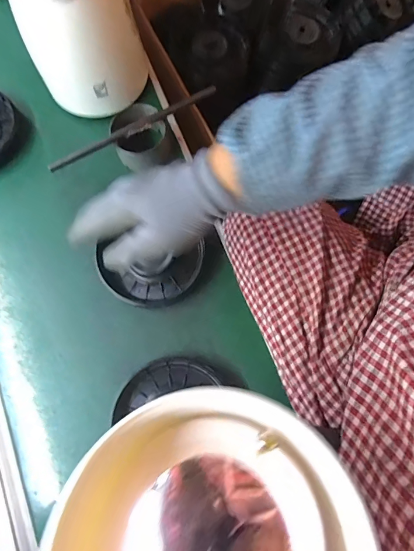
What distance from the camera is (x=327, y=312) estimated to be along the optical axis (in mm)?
398

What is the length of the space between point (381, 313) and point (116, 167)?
37.9cm

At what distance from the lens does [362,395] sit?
11.30 inches

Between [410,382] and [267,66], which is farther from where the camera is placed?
[267,66]

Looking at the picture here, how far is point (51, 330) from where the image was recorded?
0.48 metres

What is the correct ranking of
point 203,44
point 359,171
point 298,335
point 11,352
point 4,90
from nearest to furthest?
1. point 359,171
2. point 298,335
3. point 11,352
4. point 4,90
5. point 203,44

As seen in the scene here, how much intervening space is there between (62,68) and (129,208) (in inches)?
10.87

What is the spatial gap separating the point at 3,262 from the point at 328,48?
632 mm

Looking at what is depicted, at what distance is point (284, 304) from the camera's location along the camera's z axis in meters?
0.41

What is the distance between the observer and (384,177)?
0.893ft

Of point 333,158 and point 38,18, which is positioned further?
point 38,18

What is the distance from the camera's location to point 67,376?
1.532 ft

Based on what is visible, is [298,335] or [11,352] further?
[11,352]

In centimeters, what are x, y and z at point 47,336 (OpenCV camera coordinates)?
(-20.1, 7.6, 47.9)

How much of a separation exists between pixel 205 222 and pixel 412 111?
0.17 m

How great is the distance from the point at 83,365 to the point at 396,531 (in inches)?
14.31

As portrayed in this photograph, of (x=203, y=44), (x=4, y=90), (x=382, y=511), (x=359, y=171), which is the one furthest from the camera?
(x=203, y=44)

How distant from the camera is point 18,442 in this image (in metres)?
0.45

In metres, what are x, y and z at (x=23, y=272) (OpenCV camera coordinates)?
(-0.242, -0.005, 0.499)

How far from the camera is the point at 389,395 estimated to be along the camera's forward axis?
263 millimetres

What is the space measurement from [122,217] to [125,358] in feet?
0.73

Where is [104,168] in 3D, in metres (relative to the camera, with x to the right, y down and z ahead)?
(-0.142, -0.150, 0.516)

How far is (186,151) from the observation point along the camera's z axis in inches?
20.70
